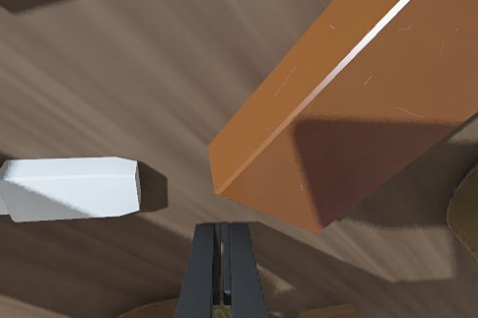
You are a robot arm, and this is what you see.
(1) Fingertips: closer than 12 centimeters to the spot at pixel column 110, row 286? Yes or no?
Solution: Yes.
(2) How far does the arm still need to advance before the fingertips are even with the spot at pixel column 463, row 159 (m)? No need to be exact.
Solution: 0.01 meters ahead.
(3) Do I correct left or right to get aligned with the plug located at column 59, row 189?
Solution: Left for the plug located at column 59, row 189.
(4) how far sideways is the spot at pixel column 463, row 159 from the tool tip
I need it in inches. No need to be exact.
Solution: Something like 4 inches right.
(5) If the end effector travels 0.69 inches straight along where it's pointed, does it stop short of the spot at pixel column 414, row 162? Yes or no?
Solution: No.
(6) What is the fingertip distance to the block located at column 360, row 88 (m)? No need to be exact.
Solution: That's about 0.07 meters.
